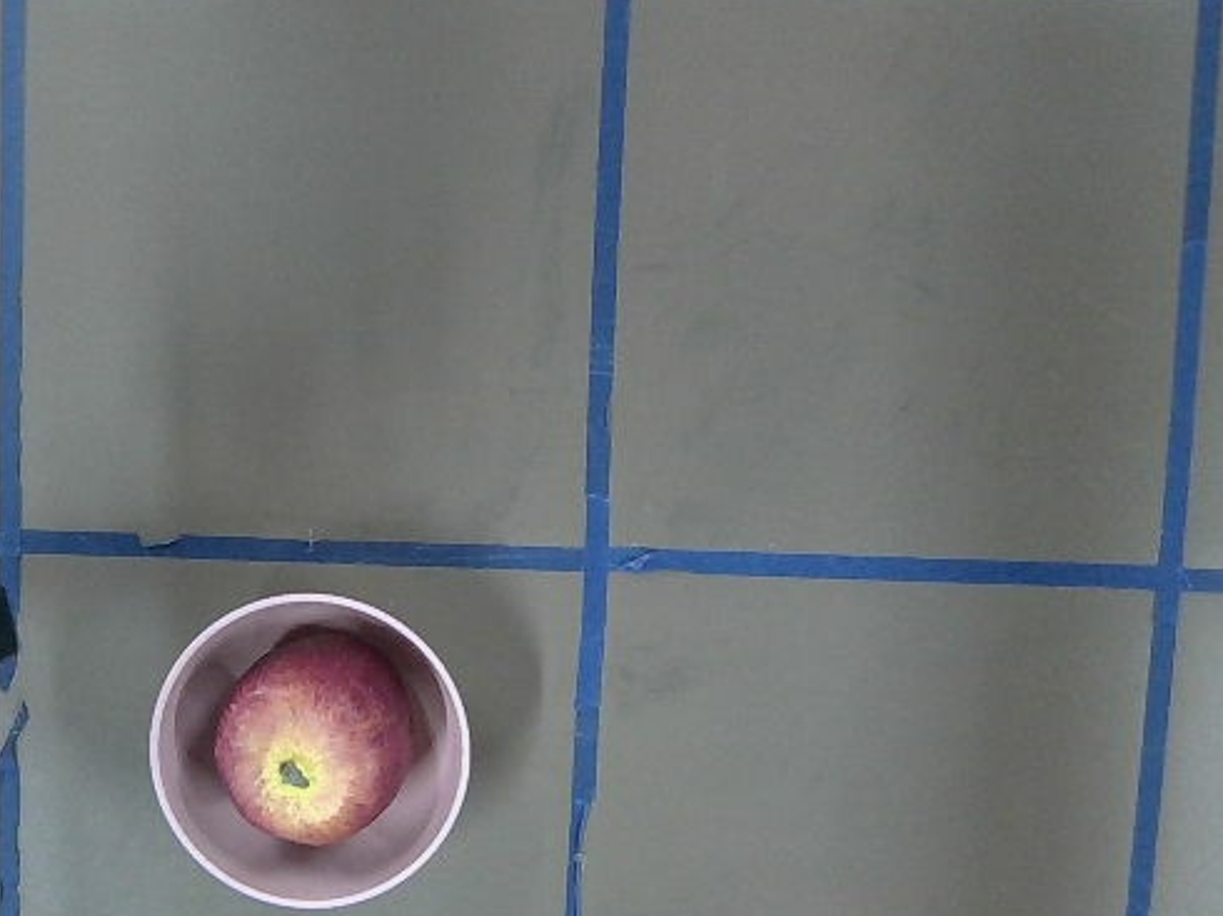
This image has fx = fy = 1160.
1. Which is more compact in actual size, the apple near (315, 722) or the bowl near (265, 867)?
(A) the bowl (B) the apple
B
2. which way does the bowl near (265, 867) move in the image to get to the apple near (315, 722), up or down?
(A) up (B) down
A
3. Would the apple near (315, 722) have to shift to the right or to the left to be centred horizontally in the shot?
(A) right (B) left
A
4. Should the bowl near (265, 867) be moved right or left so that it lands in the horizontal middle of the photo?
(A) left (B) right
B
